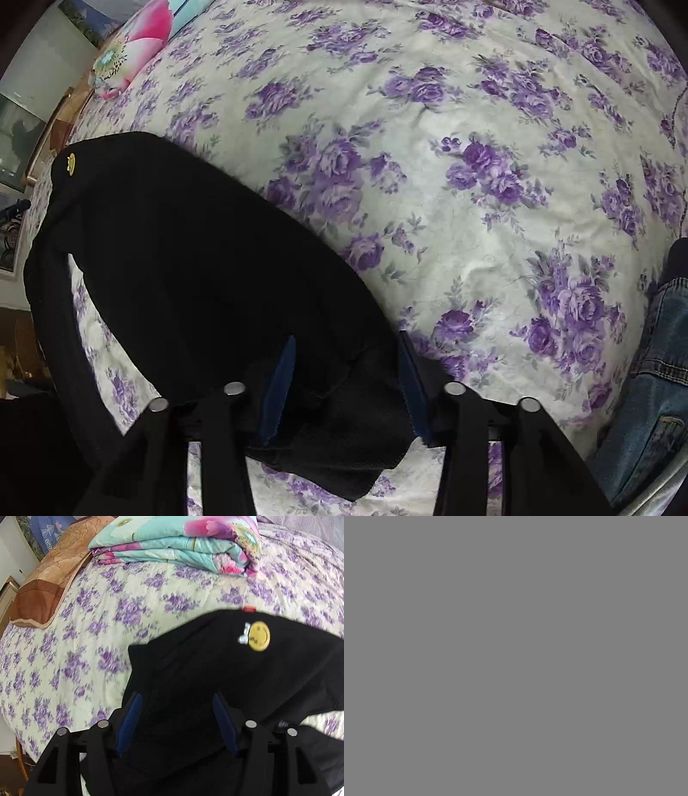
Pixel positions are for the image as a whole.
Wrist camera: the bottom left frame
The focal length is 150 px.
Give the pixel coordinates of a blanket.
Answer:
[50,579]

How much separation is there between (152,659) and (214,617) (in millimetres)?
110

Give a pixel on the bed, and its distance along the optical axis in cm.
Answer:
(82, 644), 24.3 cm

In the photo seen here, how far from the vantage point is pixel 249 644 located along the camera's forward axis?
194mm

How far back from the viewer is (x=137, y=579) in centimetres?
28.7

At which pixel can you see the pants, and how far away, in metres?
(227, 673), 0.185 metres

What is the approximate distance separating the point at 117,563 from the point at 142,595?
173 millimetres

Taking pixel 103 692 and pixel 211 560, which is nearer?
pixel 103 692

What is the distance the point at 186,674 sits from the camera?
193mm

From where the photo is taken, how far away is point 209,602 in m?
0.250

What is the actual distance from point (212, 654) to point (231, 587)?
0.519 ft

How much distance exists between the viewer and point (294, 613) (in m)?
0.235

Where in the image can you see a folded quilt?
(179,540)

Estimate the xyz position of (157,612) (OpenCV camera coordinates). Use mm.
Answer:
(-25, -77, 256)

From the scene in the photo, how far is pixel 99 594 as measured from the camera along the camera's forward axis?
28.5 centimetres

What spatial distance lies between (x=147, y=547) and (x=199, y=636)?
0.838ft

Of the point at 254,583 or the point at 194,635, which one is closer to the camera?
the point at 194,635

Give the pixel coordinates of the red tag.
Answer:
(249,609)

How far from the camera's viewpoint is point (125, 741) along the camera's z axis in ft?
0.241

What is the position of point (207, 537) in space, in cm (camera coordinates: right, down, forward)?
(6.8, -23.8, 22.2)

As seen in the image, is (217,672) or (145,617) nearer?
(217,672)

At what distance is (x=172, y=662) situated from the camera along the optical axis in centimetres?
20.0
